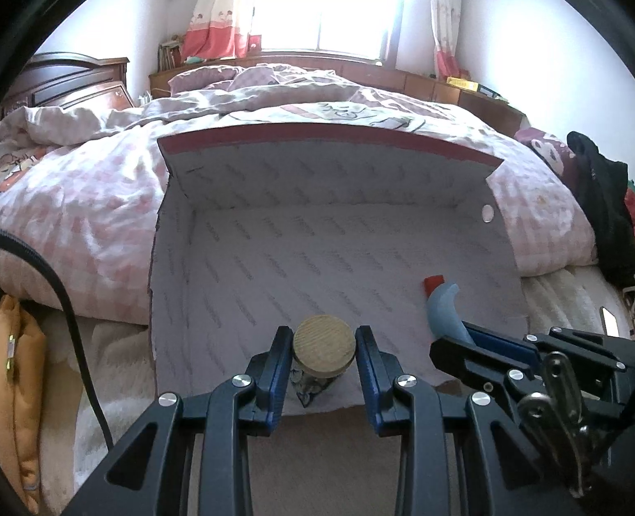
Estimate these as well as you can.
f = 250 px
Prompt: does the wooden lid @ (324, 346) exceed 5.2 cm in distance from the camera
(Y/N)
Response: Y.

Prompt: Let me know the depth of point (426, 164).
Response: About 18.2 cm.

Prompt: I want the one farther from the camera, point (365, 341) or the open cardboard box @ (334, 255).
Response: The open cardboard box @ (334, 255).

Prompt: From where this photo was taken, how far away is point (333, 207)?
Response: About 22.5 cm.

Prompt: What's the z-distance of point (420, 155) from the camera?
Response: About 17.2 cm.

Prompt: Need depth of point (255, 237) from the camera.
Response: About 20.4 cm.

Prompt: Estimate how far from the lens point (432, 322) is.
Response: About 12.4 cm.

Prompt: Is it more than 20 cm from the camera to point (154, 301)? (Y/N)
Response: N.

